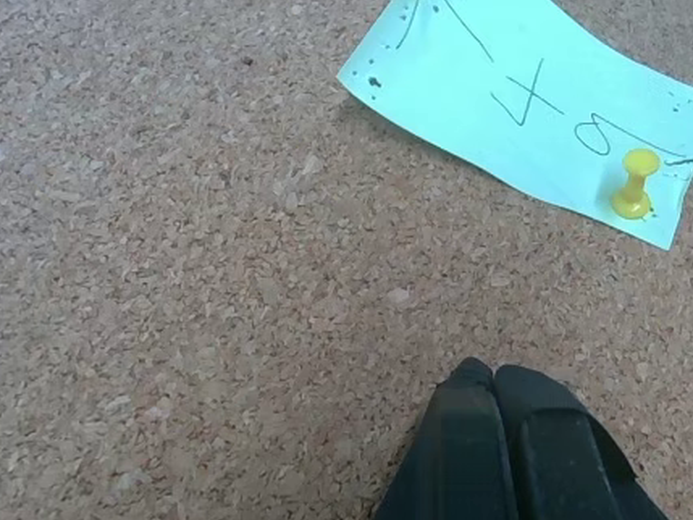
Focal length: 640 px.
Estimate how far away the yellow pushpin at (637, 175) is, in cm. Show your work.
Physical size ~ 1.3 cm
Endpoints: (628, 217), (643, 149)
Size in pixels = sqrt((643 - 628)**2 + (217 - 149)**2) = 70 px
Distance from the camera = focal length * physical size / size in pixels = 640 * 1.3 / 70 = 11.9 cm
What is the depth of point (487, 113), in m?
0.136
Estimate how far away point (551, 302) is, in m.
0.115
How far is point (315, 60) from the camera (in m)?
0.142
